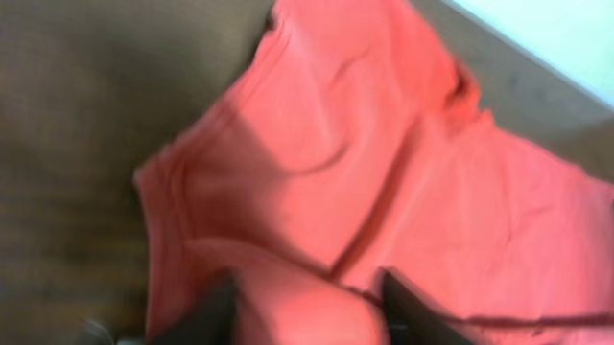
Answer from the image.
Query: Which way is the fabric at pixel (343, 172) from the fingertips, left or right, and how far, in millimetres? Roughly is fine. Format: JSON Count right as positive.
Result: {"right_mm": 25}
